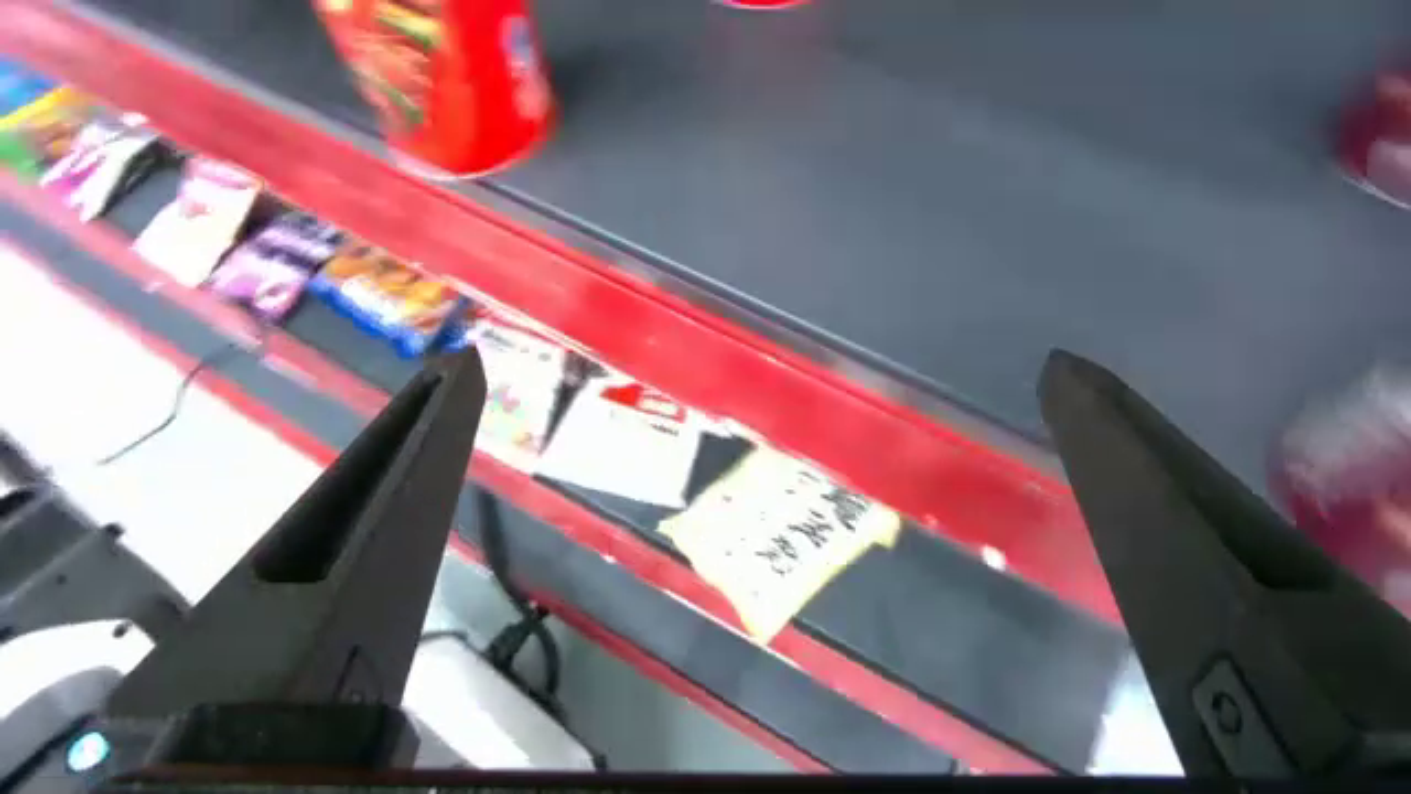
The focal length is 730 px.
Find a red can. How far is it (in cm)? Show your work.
Position in the image: (444, 58)
Endpoints: (362, 88), (550, 88)
Size in the image = 550 − 362 = 188 px
True size ≈ 6.4 cm
Depth = focal length × true size ÷ size in the image = 730 × 6.4 ÷ 188 = 24.9 cm
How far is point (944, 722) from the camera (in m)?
0.569
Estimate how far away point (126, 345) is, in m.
1.291
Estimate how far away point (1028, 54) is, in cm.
30.6
